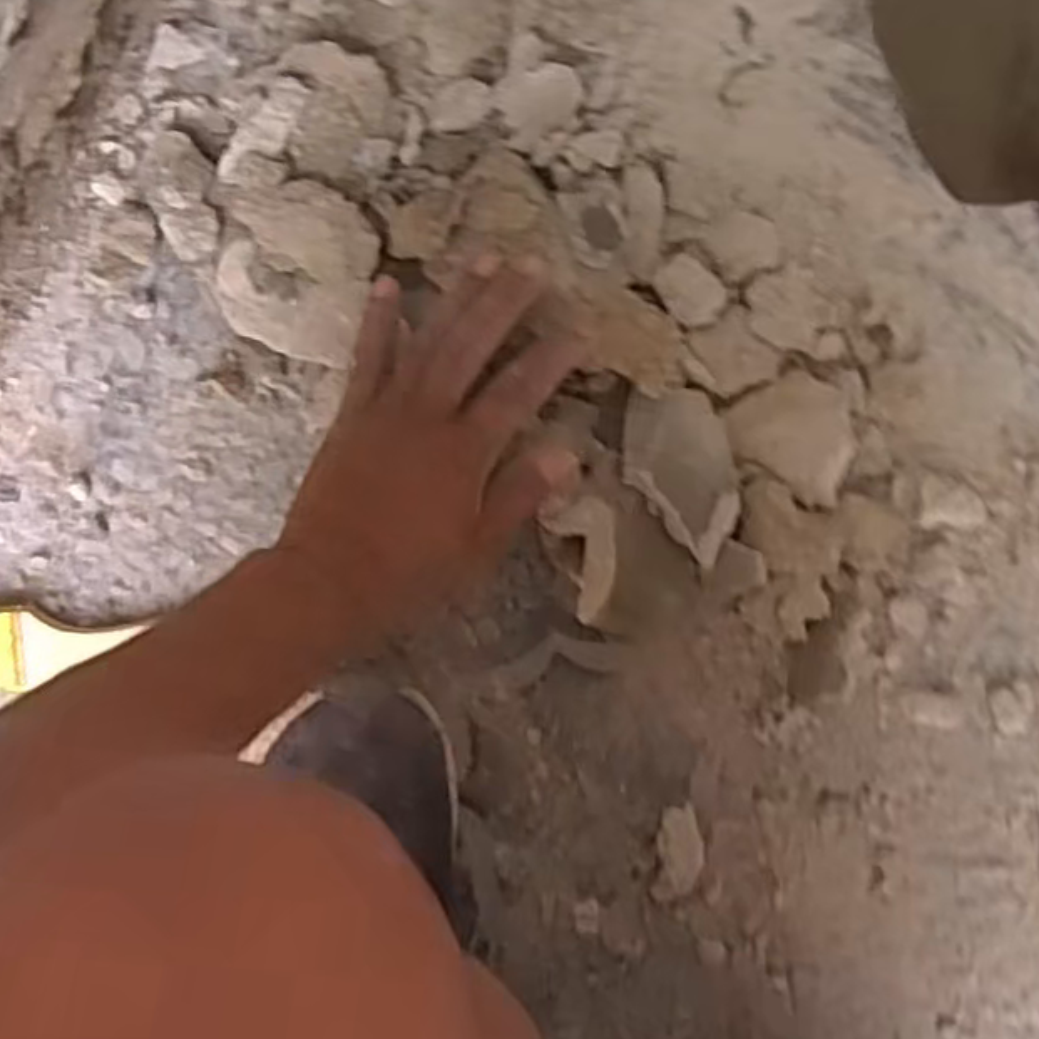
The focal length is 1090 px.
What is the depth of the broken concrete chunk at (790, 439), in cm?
55.4
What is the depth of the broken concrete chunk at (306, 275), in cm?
54.9
